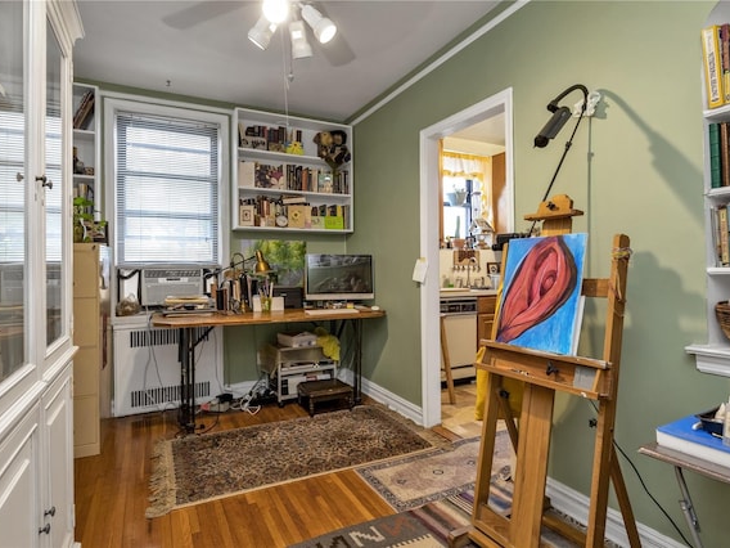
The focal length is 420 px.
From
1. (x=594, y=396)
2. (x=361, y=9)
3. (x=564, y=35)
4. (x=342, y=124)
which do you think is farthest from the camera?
(x=342, y=124)

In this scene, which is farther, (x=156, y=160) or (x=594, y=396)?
(x=156, y=160)

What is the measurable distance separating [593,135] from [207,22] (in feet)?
7.54

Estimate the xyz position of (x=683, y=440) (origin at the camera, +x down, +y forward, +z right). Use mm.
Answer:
(500, 1256, 955)

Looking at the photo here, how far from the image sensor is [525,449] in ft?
5.62

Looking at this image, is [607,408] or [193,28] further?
[193,28]

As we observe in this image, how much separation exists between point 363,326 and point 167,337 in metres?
1.72

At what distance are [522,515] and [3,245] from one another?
194 centimetres

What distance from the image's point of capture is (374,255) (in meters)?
3.90

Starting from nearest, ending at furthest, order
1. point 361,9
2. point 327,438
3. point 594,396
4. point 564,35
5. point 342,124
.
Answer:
point 594,396 < point 564,35 < point 361,9 < point 327,438 < point 342,124

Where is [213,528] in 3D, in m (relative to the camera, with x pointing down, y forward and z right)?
(1.17, 1.96, -0.69)

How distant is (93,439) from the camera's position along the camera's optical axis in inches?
107

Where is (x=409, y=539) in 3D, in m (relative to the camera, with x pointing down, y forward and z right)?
(1.18, 1.87, 0.20)

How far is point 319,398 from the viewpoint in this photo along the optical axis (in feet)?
11.2

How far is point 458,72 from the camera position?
278 cm

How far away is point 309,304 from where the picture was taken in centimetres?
388

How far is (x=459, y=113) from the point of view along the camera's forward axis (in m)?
2.76

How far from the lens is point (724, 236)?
58.8 inches

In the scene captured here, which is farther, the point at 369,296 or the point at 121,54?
the point at 369,296

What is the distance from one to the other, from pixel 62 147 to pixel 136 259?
209 cm

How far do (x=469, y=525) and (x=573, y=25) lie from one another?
2.38 m

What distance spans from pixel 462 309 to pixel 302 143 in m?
2.28

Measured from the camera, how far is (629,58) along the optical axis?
1769mm
